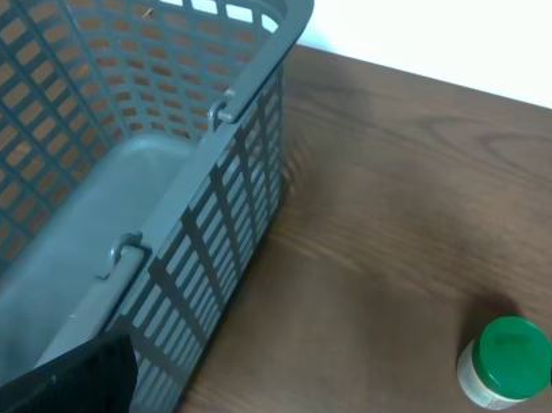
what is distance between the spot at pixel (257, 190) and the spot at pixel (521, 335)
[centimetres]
roughly 26.7 centimetres
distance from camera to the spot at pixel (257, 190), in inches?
roughly 16.0 inches
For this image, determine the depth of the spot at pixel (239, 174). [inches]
roughly 13.6 inches
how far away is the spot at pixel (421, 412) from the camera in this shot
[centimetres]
roughly 41.2 centimetres
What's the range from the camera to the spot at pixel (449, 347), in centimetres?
roughly 44.0 centimetres
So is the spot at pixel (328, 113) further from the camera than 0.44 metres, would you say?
yes
